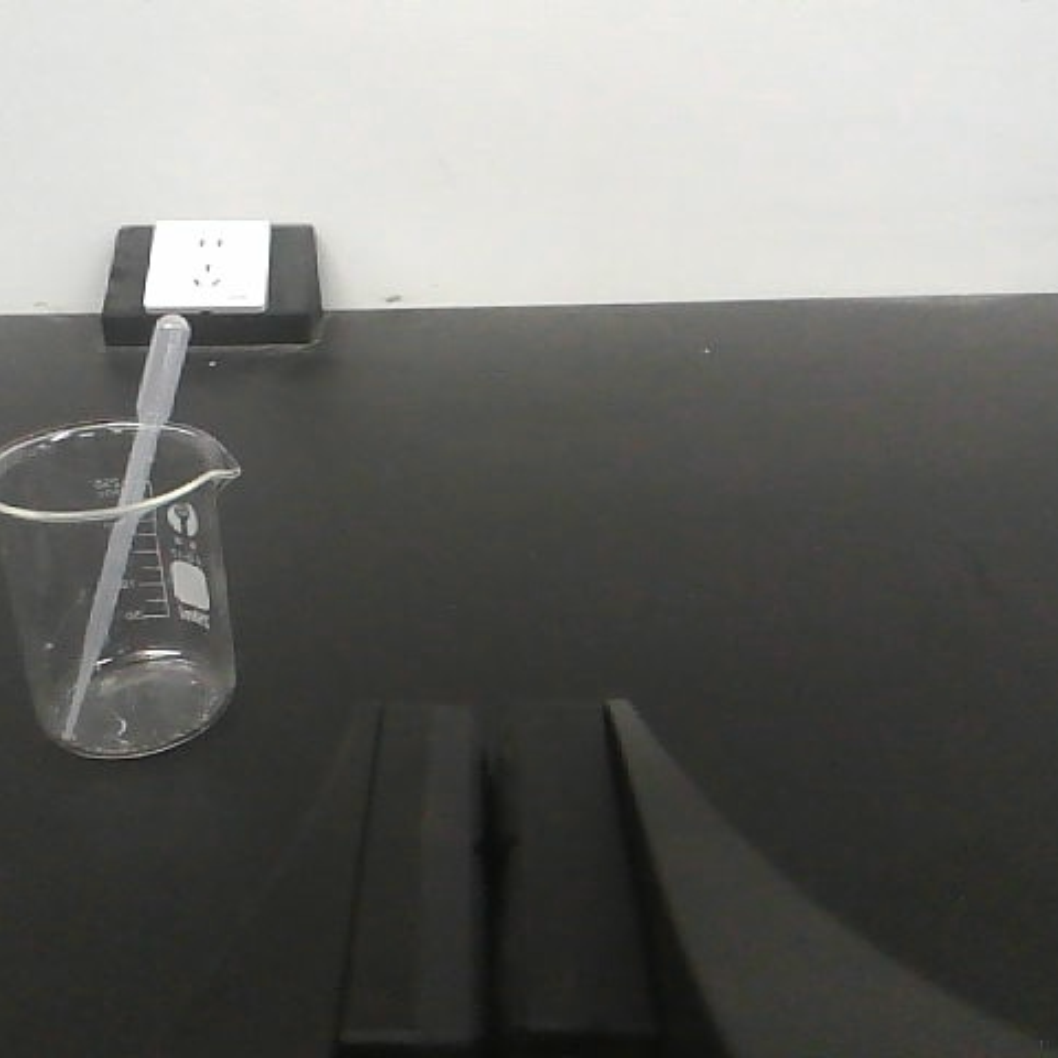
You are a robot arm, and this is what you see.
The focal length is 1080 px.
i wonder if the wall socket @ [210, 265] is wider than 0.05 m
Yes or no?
yes
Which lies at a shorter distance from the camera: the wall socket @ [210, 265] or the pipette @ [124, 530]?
the pipette
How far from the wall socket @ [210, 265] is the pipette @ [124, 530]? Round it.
approx. 20 in
